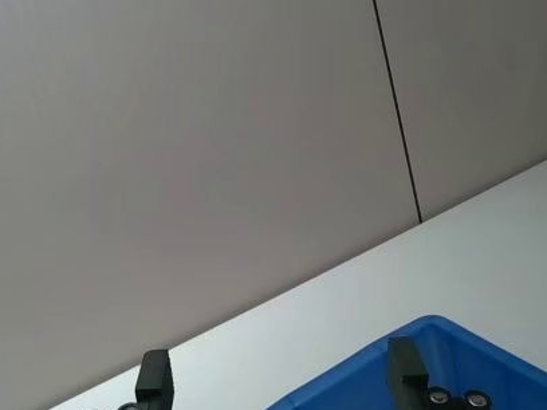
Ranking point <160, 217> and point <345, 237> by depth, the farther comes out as point <345, 237>.
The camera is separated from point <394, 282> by 0.577 metres.
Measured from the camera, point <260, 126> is 0.571 metres away.
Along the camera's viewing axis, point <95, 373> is 0.552 metres out.
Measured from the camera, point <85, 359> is 0.543 metres away.
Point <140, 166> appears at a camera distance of 0.525 metres.
